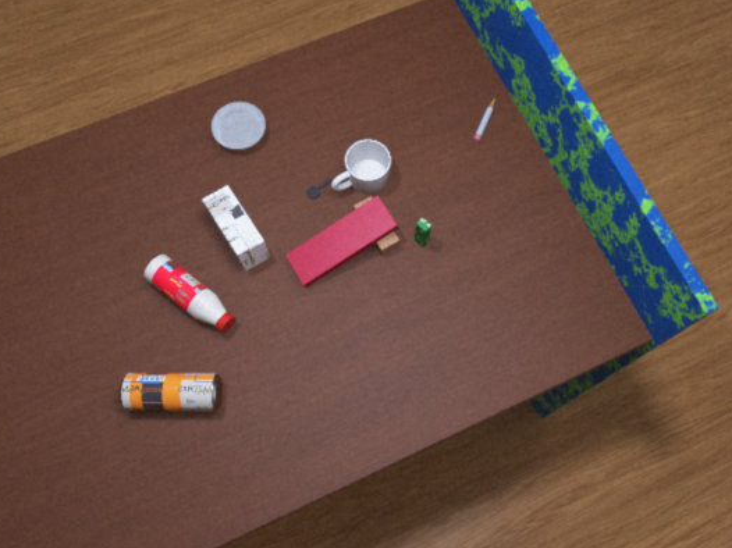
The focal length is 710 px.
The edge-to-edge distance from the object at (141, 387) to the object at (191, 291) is 6.3 cm.
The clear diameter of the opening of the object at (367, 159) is 6.7 cm.
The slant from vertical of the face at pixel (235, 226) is 90°.
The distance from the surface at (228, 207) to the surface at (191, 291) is 13.6 cm.
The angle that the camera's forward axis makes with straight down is 20°.
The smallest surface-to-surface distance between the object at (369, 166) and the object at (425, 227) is 9.6 cm.
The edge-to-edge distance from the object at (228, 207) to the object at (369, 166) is 13.7 cm.
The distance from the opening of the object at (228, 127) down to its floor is 1.9 cm.
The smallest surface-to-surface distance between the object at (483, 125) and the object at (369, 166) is 15.4 cm.
